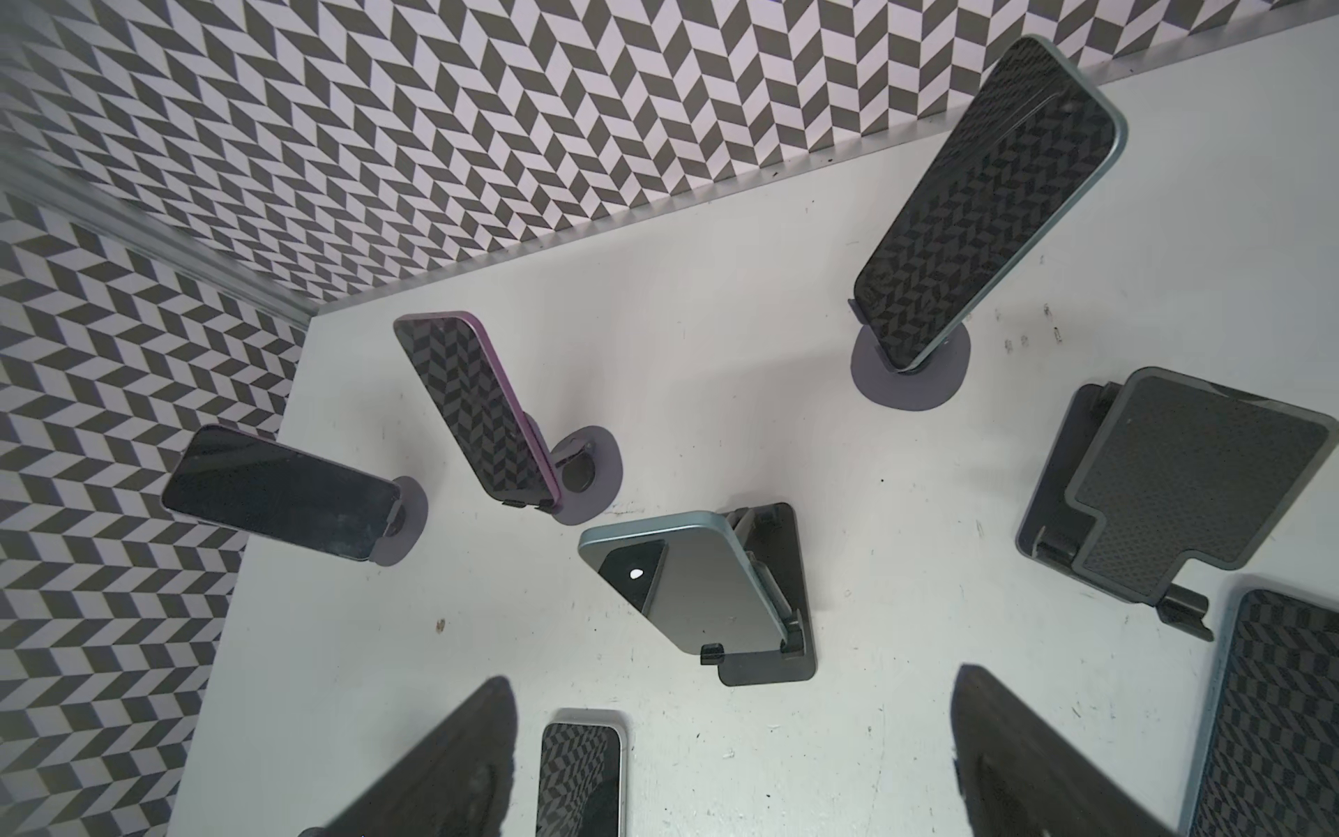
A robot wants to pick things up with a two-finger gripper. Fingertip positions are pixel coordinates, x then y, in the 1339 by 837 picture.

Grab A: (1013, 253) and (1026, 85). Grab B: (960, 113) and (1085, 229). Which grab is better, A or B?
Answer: B

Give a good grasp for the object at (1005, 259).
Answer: [[939, 124], [1105, 225]]

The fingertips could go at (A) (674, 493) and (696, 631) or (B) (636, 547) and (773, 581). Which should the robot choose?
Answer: A

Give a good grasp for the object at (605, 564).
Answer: [[624, 486], [642, 632]]

